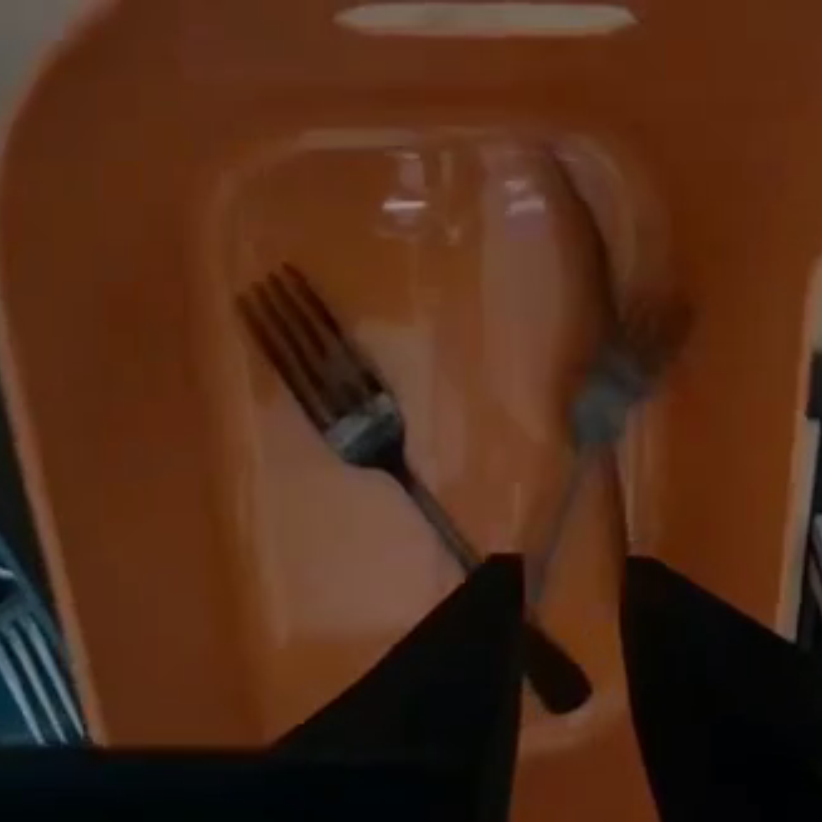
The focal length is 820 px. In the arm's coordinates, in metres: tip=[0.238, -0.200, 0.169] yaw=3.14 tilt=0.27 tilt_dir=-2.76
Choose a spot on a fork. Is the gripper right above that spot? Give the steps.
Fork: at (340, 390)
Going straight down, the gripper lands at: (411, 391)
Gap right in the image ≈ -0.024 m
Gap up in the image ≈ 0.002 m
Image right, in the arm's axes = (cos(yaw), sin(yaw)) = (cos(3.14), sin(3.14)) = (-1.000, 0.002)
Image up, in the arm's axes = (-sin(yaw), cos(yaw)) = (-0.002, -1.000)
Move = gap right × image right + gap up × image up = -0.024 × (-1.000, 0.002) + 0.002 × (-0.002, -1.000) = (0.024, -0.002) m
Target = tip + move = (0.238, -0.200) + (0.024, -0.002) = (0.262, -0.202) m
Distance to move = √(0.024² + (-0.002)²) = 0.024 m
Lined up (within 0.02 m)? 0.024 ≥ 0.02, so no
